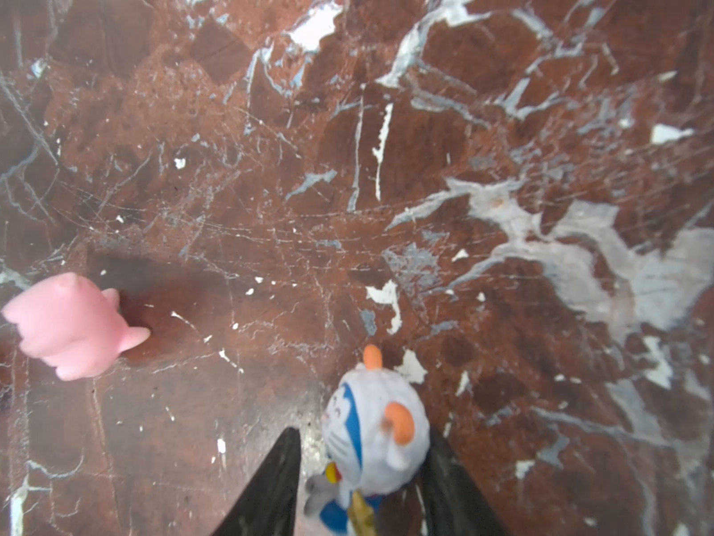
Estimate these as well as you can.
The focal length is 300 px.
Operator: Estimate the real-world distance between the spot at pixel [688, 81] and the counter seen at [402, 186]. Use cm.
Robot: ~8 cm
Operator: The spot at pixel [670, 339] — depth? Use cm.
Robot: 8 cm from the camera.
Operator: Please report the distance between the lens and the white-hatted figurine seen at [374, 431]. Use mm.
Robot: Around 76 mm.
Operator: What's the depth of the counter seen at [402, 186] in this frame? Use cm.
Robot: About 10 cm from the camera.
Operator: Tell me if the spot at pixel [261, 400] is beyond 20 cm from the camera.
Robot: no
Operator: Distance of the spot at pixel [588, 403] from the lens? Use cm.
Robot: Somewhere near 8 cm.
